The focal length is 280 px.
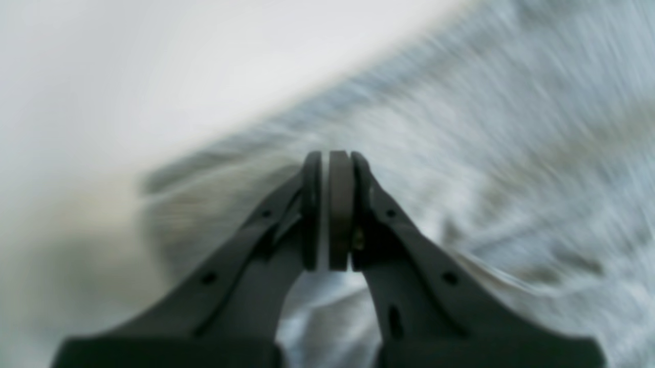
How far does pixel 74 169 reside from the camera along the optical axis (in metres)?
0.16

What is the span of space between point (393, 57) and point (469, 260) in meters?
0.10

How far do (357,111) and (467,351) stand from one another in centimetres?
10.8

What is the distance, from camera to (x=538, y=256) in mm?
121

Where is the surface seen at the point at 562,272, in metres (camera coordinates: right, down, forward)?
(0.100, 0.037, 0.120)

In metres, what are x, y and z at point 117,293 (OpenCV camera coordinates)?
(-0.124, 0.061, 0.159)

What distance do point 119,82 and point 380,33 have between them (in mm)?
143

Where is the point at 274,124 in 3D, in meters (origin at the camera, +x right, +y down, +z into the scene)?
(-0.029, -0.031, 0.137)

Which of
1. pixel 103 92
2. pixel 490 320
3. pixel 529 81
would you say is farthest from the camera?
pixel 103 92

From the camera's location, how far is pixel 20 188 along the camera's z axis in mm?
169

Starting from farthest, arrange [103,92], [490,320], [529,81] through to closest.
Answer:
[103,92] → [529,81] → [490,320]

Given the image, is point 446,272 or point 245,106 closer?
point 446,272

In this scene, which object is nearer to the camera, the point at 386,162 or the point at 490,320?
the point at 490,320

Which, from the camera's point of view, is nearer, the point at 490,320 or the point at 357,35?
the point at 490,320

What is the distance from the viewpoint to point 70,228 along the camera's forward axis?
16.3 cm

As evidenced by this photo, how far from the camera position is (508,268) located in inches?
4.86

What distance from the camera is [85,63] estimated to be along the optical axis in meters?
0.16

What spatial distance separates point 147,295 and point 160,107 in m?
0.10

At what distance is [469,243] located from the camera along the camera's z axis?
0.12 m

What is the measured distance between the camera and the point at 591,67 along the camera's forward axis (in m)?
0.12

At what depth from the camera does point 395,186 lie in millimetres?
130

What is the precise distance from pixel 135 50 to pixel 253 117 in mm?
79

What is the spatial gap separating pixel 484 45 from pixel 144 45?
0.17 metres
